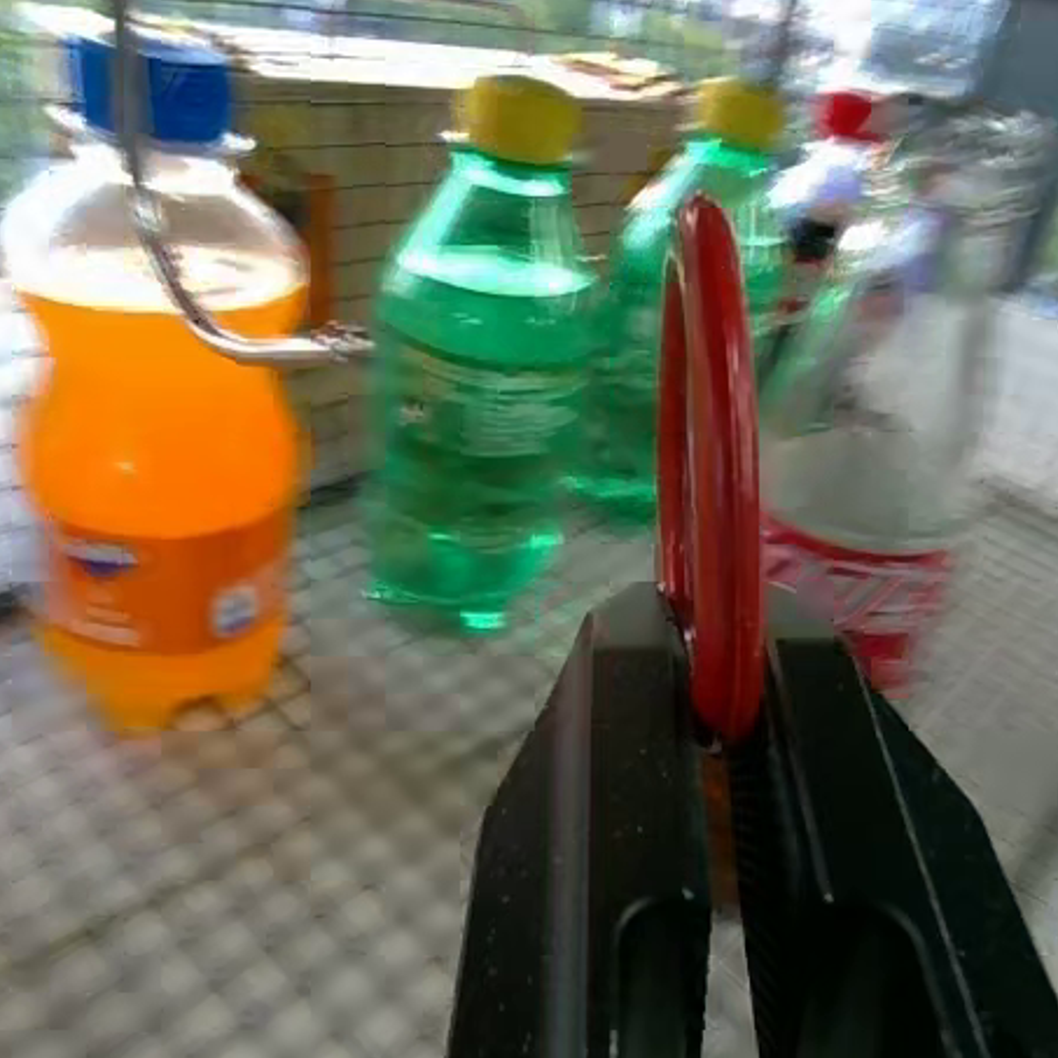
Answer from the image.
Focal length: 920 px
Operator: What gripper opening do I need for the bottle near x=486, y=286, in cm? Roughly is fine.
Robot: 6cm
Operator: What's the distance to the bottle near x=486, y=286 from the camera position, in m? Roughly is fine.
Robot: 0.23m
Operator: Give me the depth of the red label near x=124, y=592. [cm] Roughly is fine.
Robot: 21cm
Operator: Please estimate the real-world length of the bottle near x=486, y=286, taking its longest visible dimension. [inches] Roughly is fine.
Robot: 6in
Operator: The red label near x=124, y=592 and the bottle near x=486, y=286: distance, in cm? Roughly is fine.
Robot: 11cm
